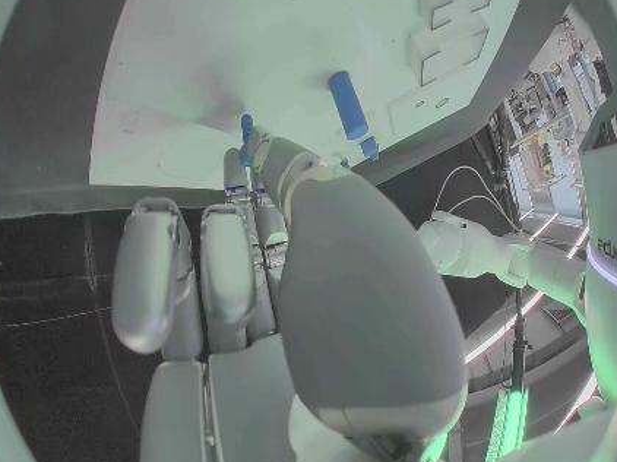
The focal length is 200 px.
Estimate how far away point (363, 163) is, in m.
0.424
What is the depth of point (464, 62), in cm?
12.6
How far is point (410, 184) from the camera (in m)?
0.706
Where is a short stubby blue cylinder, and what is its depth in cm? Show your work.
Pixel: (353, 117)
Endpoints: (336, 73), (359, 136)
Span in pixels = sqrt((359 - 336)^2 + (136 - 73)^2) = 67 px
Physical span ≈ 4.2 cm
Depth = focal length * physical span / span in pixels = 200 * 4.2 / 67 = 12.5 cm
